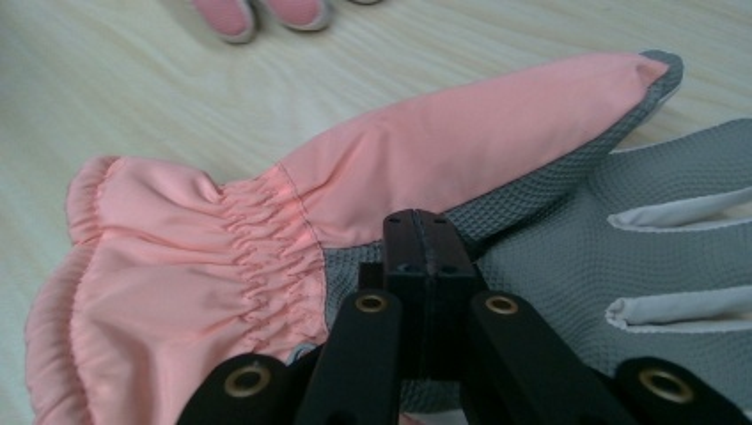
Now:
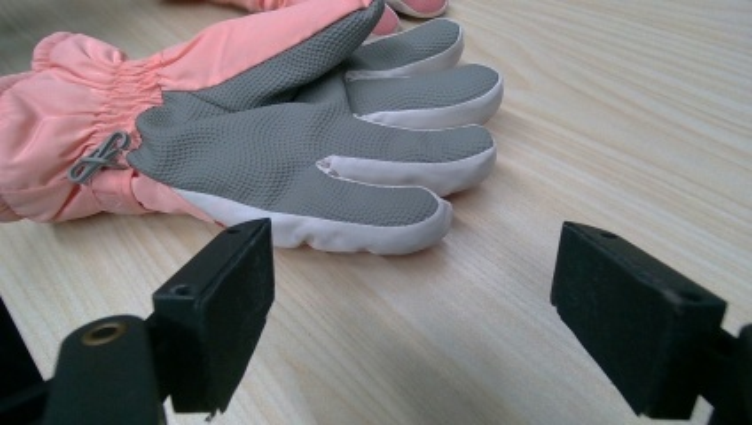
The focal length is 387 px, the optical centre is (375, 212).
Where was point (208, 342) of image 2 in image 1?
on the gripper
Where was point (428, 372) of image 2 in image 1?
out of view
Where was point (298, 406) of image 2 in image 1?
out of view
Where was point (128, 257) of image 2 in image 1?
out of view
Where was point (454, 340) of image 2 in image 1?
out of view
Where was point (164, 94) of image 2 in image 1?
moved
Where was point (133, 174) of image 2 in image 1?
out of view
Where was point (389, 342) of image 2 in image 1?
out of view
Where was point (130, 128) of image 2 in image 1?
moved
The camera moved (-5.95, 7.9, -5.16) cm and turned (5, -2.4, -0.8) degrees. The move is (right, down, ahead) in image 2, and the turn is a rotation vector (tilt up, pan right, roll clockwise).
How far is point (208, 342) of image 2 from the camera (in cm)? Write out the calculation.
In image 1: it moves with the camera, so can't triangulate
Depth ≈ 6.5 cm
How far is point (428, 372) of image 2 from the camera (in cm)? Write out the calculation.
In image 1: out of view, so can't triangulate
Depth ≈ 13.2 cm
